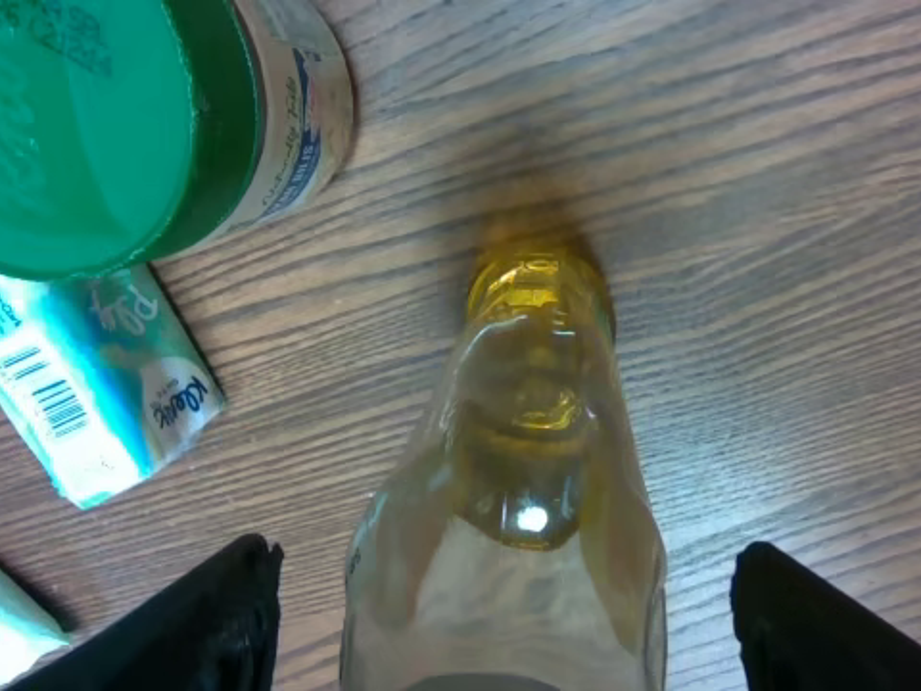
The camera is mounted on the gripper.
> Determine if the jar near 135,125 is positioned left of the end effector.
Yes.
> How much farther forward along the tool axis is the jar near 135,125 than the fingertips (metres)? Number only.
0.034
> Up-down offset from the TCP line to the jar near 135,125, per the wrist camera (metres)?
0.061 up
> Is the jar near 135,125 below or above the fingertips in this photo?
Above.
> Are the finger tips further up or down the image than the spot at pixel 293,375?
Down.
